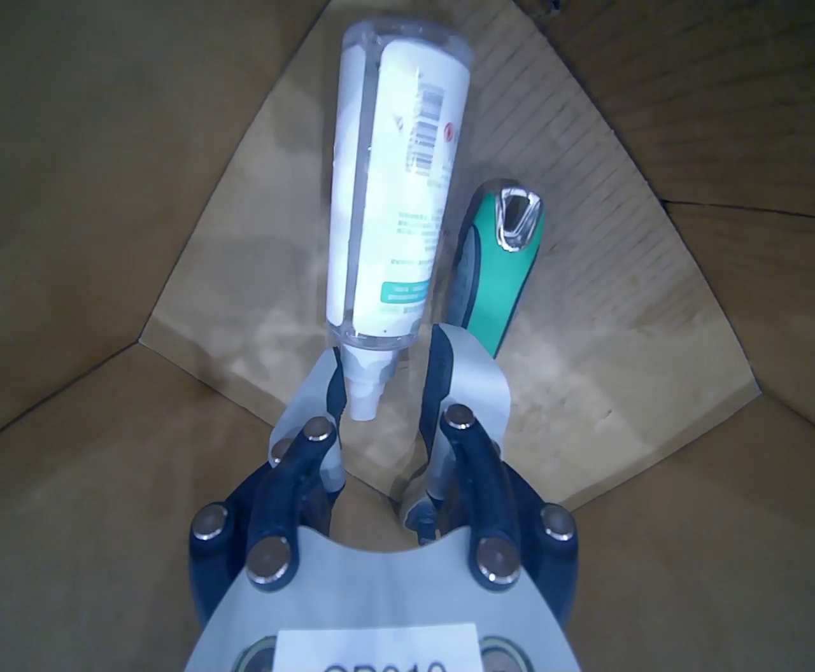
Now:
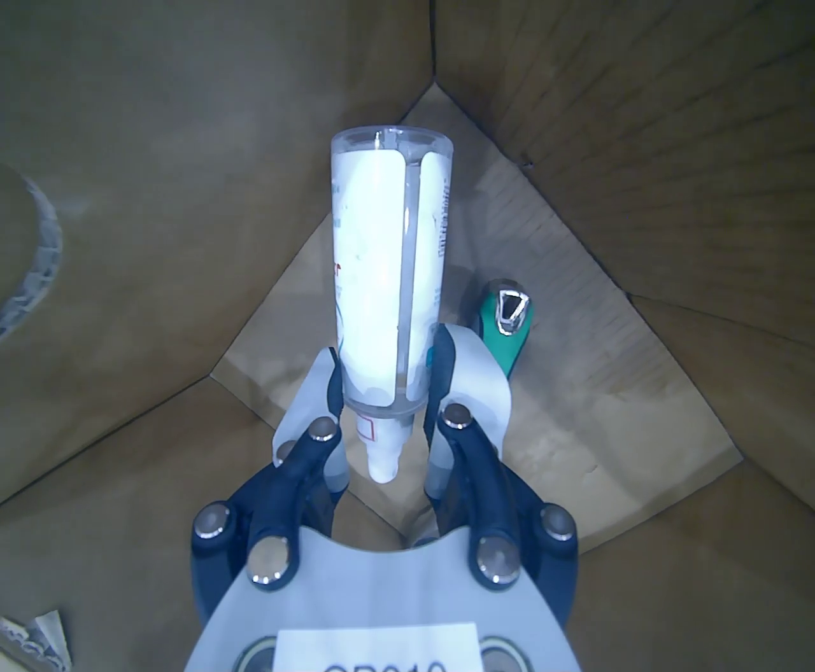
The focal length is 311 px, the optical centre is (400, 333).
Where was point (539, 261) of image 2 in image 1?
[560, 159]
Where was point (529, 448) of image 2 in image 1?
[537, 396]
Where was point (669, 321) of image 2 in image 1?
[725, 229]
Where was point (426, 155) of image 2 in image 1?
moved
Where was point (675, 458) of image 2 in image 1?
[694, 396]
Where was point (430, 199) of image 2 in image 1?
moved
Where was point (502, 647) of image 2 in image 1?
on the gripper
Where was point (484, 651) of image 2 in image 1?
on the gripper
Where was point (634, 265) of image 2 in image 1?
[700, 145]
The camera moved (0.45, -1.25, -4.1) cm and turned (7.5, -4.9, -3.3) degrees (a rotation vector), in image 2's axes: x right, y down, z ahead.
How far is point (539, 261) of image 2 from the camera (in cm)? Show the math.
In image 1: (560, 159)
Lens distortion: too large to triangulate
Depth by eye ≈ 16.4 cm
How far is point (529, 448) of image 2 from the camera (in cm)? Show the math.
In image 1: (537, 396)
Lens distortion: small
Without the rotation = (537, 396) rotated by (-7.5, 4.9, 3.3) degrees = (571, 453)
Parallax in x = 571 − 529 = 42 px
Pixels from centre = 571 − 400 = 171 px
Depth = (focal length × move right − pixels from centre × move ahead) / parallax = (311 × 0.45 − 171 × (-4.1)) / 42 = (139.95 − (-701.1)) / 42 = 841.05 / 42 = 20.0 cm
